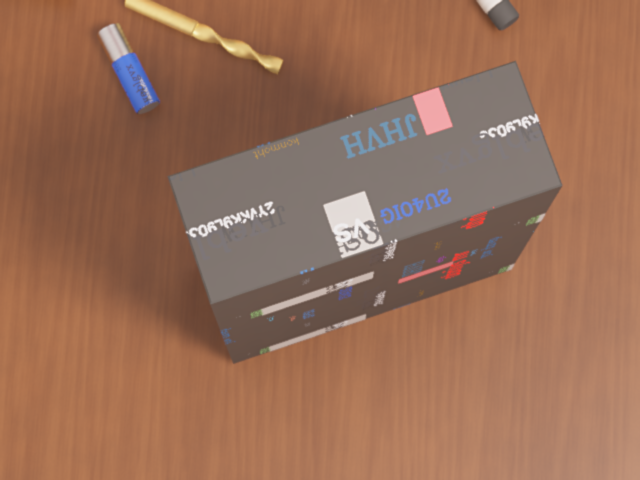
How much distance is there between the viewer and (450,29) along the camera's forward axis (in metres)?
1.023

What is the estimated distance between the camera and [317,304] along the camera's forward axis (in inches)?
34.66

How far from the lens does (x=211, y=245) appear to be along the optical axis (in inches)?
30.73

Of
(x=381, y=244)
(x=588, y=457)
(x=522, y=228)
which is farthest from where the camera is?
(x=588, y=457)

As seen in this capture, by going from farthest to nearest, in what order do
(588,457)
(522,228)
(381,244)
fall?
(588,457) → (522,228) → (381,244)

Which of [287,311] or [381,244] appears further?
[287,311]

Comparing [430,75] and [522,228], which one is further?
[430,75]

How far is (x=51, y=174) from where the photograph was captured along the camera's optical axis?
39.65 inches

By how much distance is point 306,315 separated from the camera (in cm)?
90.3

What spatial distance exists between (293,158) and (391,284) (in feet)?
0.436

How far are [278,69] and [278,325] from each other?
174 mm

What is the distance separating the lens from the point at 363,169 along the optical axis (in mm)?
787

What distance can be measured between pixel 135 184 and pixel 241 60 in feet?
0.298

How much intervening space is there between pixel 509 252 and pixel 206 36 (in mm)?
216

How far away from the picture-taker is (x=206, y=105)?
1014 millimetres

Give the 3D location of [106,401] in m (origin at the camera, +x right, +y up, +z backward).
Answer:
(-0.114, -0.086, -0.984)

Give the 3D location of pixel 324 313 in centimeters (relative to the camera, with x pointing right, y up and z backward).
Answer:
(0.2, -3.7, -91.8)

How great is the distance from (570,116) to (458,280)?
12.0cm

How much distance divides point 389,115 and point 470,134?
3.6 cm

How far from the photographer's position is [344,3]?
1.025 m

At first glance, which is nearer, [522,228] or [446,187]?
[446,187]

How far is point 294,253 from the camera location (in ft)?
2.559

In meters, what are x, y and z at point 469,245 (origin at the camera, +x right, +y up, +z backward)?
(0.070, -0.003, -0.862)
